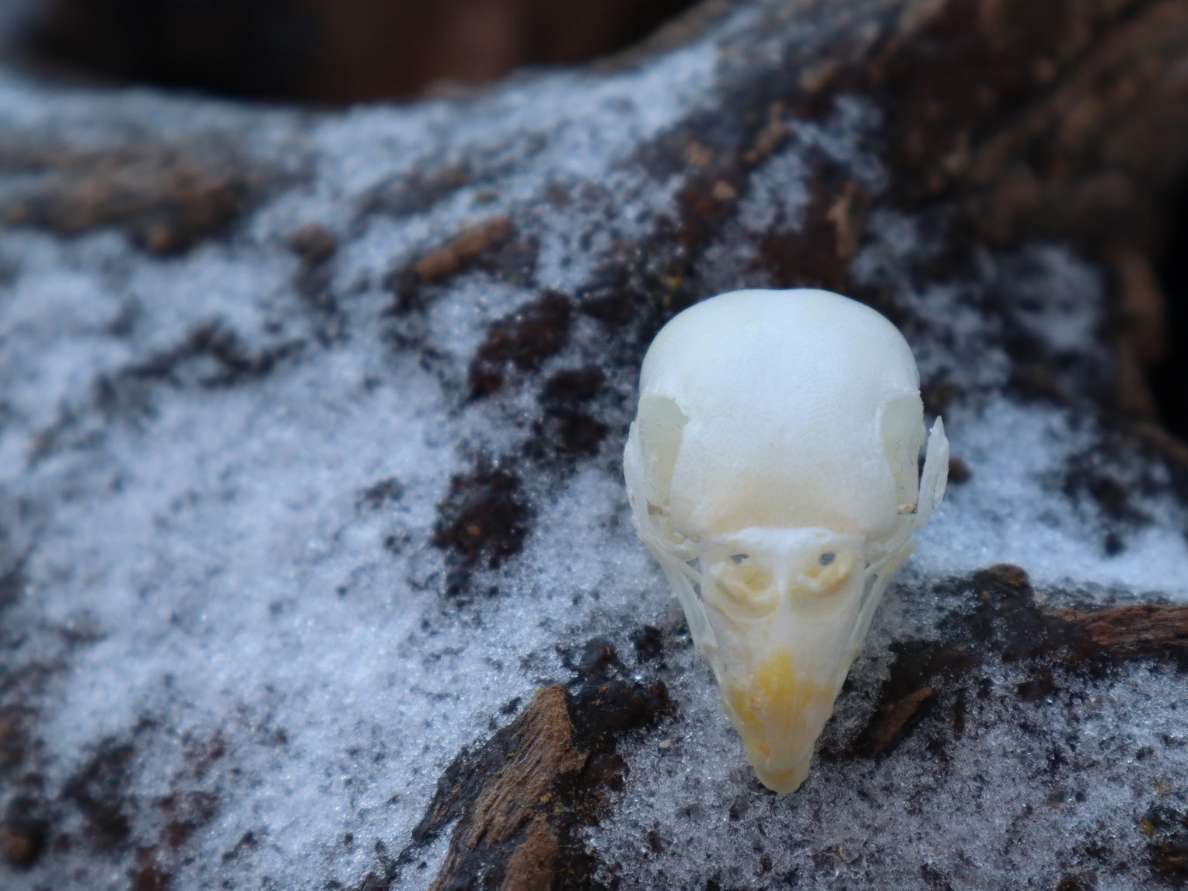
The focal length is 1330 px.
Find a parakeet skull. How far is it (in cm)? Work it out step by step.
Pixel: (778, 495)
Edge pixels: (778, 791), (784, 290)
Span in the image = √((784 - 778)² + (791 - 290)²) = 501 px
Actual span ≈ 2.3 cm
Depth = focal length × actual span / span in the image = 1330 × 2.3 / 501 = 6.1 cm
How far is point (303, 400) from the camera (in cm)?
8.3
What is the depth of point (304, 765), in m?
0.070
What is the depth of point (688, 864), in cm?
6.5
